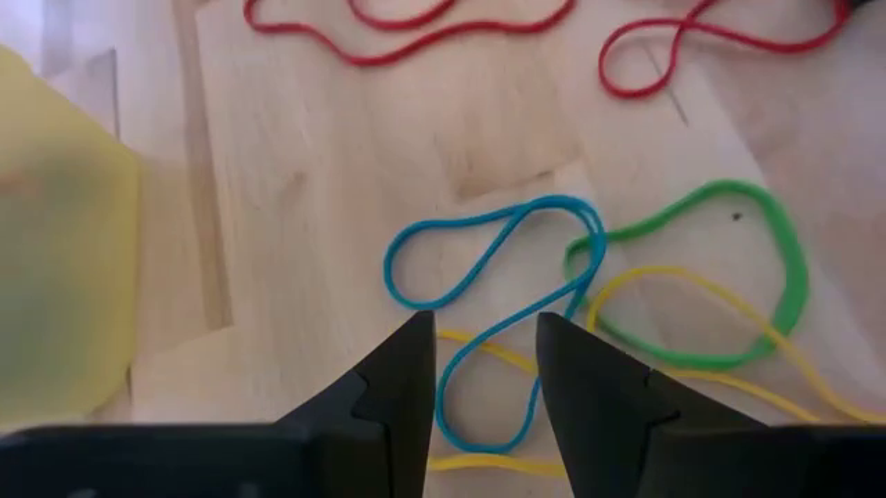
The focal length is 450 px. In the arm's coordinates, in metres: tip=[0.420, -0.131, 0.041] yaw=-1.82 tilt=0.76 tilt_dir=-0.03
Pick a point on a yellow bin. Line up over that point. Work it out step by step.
Yellow bin: pixel (69, 170)
Where the gripper would land: (499, 349)
Error right in the picture ≈ -0.139 m
Error up in the picture ≈ 0.060 m
Picture right, in the arm's axes = (cos(yaw), sin(yaw)) = (cos(-1.82), sin(-1.82)) = (-0.247, -0.969)
Picture up, in the arm's axes = (-sin(yaw), cos(yaw)) = (0.969, -0.247)
Move = error right × picture right + error up × picture up = -0.139 × (-0.247, -0.969) + 0.060 × (0.969, -0.247) = (0.092, 0.120) m
New position = tip + move = (0.420, -0.131) + (0.092, 0.120) = (0.512, -0.011) m
Distance to move = √(0.092² + 0.120²) = 0.151 m
Lined up to begin with (within 0.02 m)? 0.151 ≥ 0.02, so no
